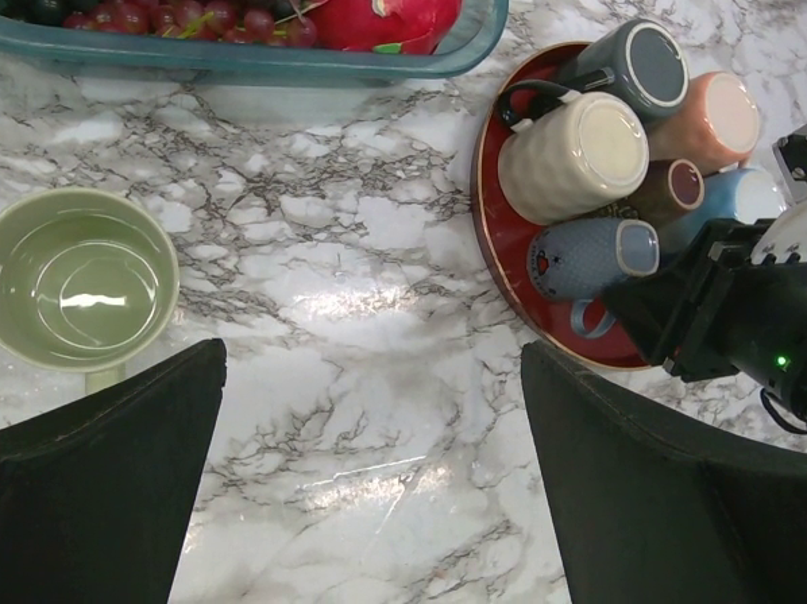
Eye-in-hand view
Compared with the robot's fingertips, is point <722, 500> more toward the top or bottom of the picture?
bottom
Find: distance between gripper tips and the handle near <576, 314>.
approx. 33.7 cm
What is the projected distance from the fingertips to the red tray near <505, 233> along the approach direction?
approx. 24.0 cm
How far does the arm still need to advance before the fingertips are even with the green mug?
approx. 12.5 cm
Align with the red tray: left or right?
right
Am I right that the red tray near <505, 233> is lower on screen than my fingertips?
no
